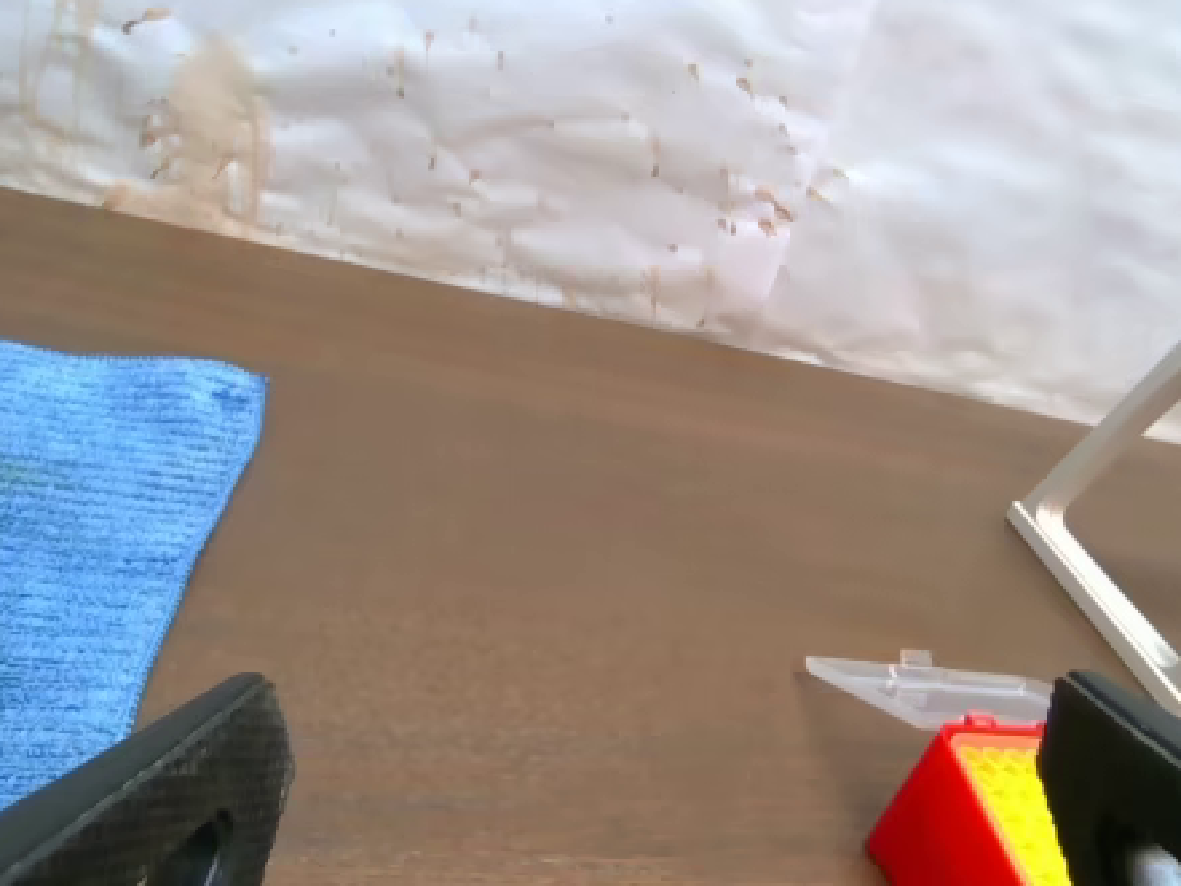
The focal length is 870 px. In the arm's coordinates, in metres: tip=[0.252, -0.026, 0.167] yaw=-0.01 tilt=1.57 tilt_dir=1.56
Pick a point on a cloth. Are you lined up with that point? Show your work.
Cloth: at (22, 469)
Spot straight below the gripper: below the picture
Error right in the picture ≈ -0.209 m
Error up in the picture ≈ 0.200 m
Picture right, in the arm's axes = (cos(yaw), sin(yaw)) = (cos(-0.01), sin(-0.01)) = (1.000, -0.010)
Picture up, in the arm's axes = (-sin(yaw), cos(yaw)) = (0.010, 1.000)
Move = error right · picture right + error up · picture up = -0.209 · (1.000, -0.010) + 0.200 · (0.010, 1.000) = (-0.207, 0.202) m
Goal = tip + move = (0.252, -0.026) + (-0.207, 0.202) = (0.045, 0.176) m
Length of the move = √((-0.207)² + 0.202²) = 0.289 m
Lined up (within 0.02 m)? 0.289 ≥ 0.02, so no
